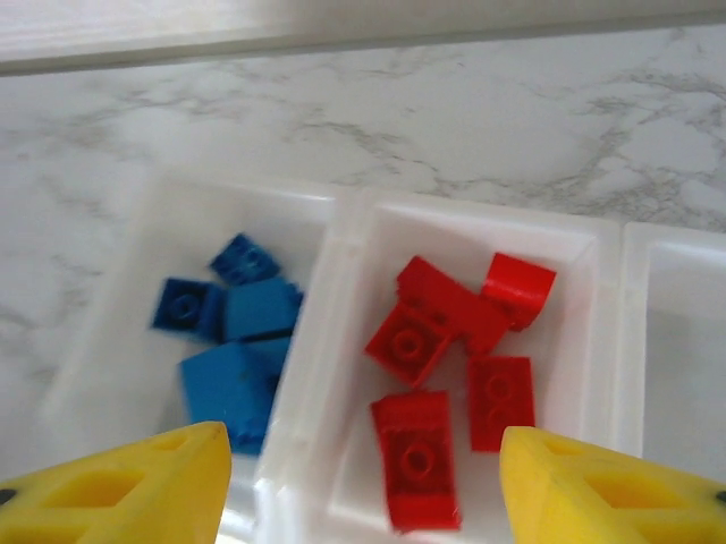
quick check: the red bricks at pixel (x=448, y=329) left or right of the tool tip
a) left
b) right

b

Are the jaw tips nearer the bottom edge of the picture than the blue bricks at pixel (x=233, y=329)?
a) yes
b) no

a

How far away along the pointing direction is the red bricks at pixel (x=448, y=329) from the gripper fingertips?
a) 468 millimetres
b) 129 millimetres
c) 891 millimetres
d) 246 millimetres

b

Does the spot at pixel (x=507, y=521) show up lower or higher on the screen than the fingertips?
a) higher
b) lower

b

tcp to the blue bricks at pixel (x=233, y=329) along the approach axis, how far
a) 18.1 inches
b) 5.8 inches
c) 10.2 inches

b

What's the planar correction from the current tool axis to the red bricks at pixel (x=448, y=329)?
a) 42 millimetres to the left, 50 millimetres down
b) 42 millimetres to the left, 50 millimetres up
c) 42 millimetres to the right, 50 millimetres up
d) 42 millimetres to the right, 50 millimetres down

d

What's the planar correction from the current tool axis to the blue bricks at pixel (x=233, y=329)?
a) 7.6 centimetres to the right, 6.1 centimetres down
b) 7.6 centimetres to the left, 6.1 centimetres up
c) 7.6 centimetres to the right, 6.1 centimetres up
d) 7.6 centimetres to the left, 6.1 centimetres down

d

